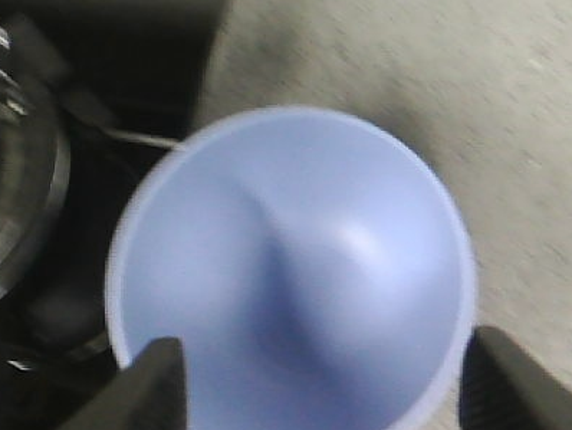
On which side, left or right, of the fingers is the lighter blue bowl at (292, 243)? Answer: left
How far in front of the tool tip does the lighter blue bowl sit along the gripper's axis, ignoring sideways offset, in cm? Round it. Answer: 22
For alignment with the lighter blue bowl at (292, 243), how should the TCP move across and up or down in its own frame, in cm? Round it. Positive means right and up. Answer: [-2, -8]
